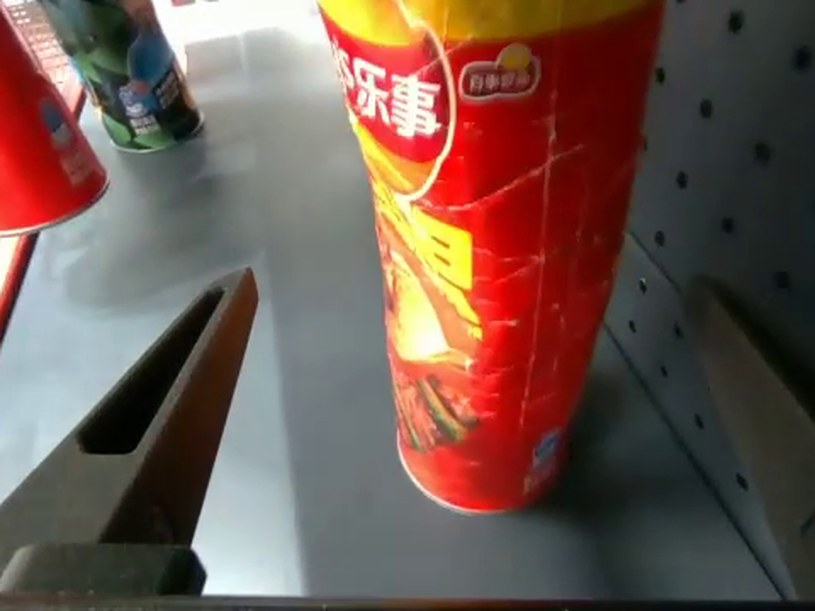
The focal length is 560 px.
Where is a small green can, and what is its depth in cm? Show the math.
Position in the image: (140, 77)
Edges: (84, 84), (167, 41)
Size in pixels = sqrt((167 - 84)**2 + (84 - 41)**2) = 93 px
True size ~ 5.9 cm
Distance = focal length * true size / size in pixels = 560 * 5.9 / 93 = 35.5 cm
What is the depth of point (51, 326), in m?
0.288
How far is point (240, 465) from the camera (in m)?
0.239
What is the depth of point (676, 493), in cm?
22.2
